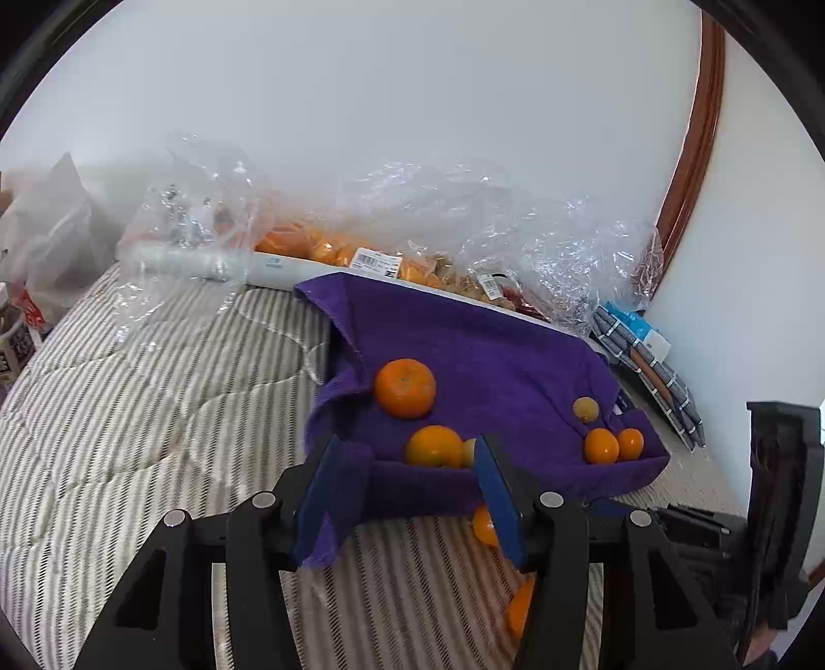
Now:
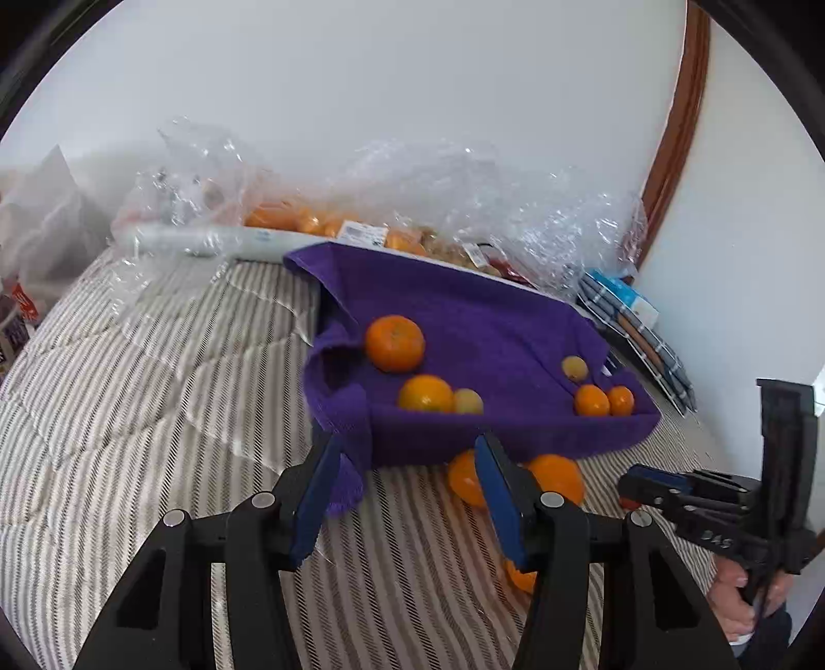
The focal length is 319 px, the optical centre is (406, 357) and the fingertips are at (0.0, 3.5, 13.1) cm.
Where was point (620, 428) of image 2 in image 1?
[627, 474]
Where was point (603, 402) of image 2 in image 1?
[612, 446]
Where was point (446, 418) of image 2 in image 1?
[455, 474]
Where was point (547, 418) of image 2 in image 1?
[557, 466]
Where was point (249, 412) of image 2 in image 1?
[255, 455]
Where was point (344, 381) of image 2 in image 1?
[352, 428]
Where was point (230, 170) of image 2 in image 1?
[240, 195]
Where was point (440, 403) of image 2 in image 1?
[450, 454]
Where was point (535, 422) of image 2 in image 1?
[544, 470]
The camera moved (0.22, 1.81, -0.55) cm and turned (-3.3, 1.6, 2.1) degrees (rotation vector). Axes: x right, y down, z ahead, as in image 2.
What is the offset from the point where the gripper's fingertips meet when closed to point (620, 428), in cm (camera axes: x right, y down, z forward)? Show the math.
Same point in image 1: (627, 474)
Lens distortion: too large to triangulate
Depth ≈ 21.6 cm
Right of the camera ≈ 17.7 cm
Down from the camera ≈ 5.8 cm
Offset = (right, down, depth) − fingertips = (17.7, 5.8, 21.6) − (0.0, 3.5, 13.1) = (17.7, 2.3, 8.5) cm
Would closing now pinch that exact spot? no
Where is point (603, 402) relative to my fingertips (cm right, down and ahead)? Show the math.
Same point in image 1: (612, 446)
Lens distortion: too large to triangulate
Depth ≈ 23.7 cm
Right of the camera ≈ 17.1 cm
Down from the camera ≈ 3.9 cm
Offset = (right, down, depth) − fingertips = (17.1, 3.9, 23.7) − (0.0, 3.5, 13.1) = (17.1, 0.4, 10.6) cm
Would closing now pinch that exact spot? no
